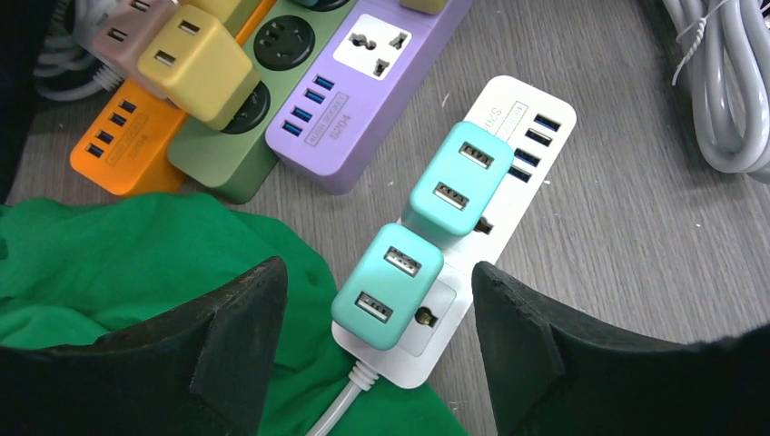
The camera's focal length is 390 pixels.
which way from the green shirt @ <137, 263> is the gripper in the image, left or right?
right
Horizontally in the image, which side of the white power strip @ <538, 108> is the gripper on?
left
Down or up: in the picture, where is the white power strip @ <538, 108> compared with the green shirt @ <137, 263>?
up
